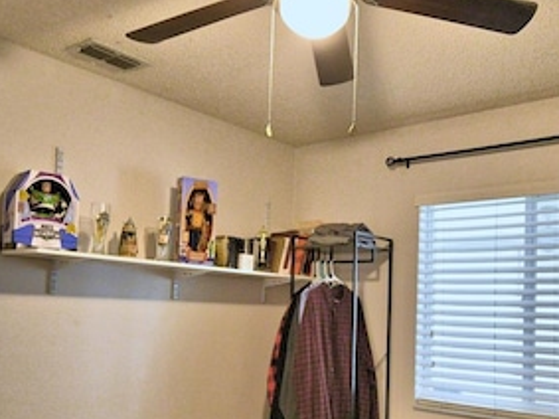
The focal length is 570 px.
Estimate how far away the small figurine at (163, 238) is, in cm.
285.7
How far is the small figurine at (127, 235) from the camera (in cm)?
268.6
